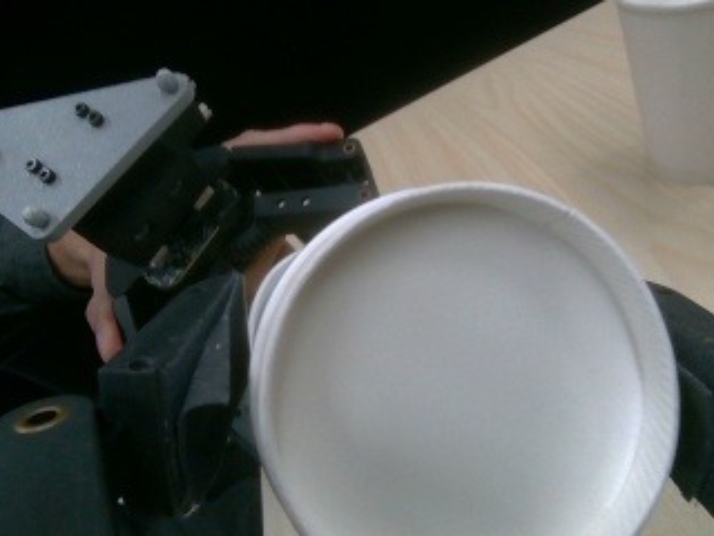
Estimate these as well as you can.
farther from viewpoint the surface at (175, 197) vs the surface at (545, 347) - the surface at (175, 197)
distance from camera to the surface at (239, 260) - 19.6 centimeters
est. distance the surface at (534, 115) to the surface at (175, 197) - 29.0 centimeters
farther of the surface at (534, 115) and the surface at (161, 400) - the surface at (534, 115)
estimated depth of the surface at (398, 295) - 7.9 centimeters
